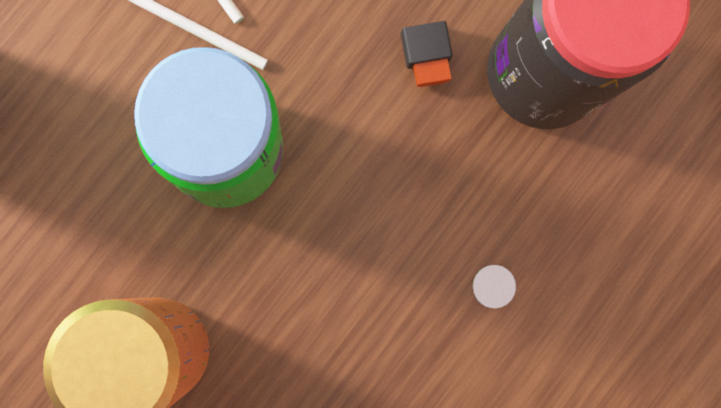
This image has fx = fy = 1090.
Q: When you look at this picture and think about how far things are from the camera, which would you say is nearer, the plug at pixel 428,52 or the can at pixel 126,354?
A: can
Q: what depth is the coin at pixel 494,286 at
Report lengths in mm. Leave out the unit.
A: 564
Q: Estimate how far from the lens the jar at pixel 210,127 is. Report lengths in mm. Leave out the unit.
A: 448
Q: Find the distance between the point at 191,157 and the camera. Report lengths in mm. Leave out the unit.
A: 446
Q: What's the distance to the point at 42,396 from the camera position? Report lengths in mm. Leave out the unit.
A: 551
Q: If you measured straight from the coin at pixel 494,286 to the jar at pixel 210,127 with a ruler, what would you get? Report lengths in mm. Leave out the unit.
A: 191
